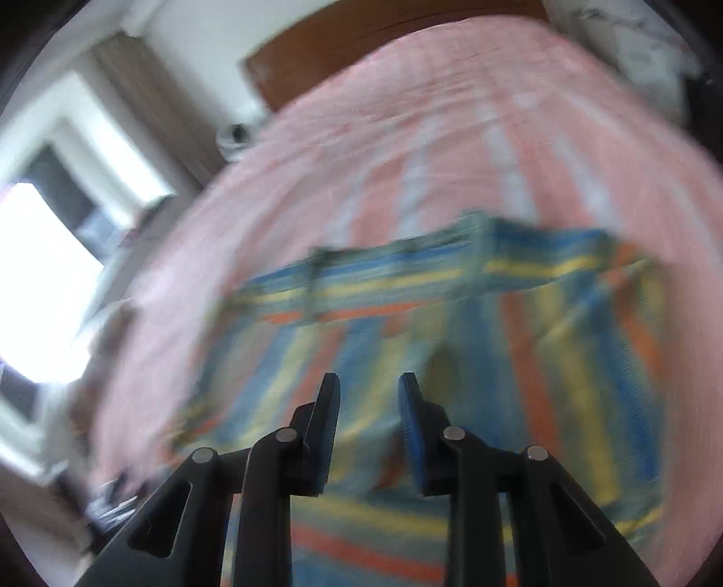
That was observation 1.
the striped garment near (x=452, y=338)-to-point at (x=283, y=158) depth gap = 0.477 meters
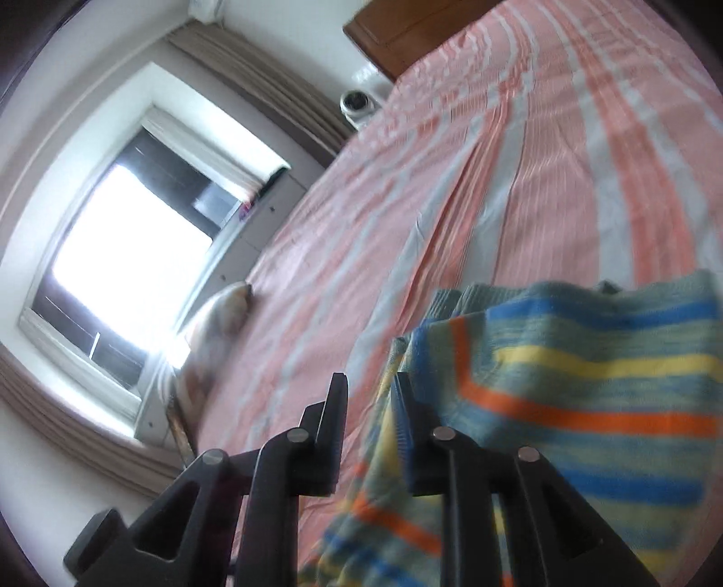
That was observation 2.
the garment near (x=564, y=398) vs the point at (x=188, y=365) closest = The garment near (x=564, y=398)
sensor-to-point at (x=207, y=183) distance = 2.175 meters
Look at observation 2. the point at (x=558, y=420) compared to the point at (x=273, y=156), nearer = The point at (x=558, y=420)
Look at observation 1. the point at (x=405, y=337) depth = 0.180 meters
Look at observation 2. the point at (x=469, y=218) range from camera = 0.217 meters
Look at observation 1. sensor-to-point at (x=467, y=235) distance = 0.199 meters
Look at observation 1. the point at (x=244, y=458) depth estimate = 0.071 meters
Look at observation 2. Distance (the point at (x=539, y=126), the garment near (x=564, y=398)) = 0.289 meters
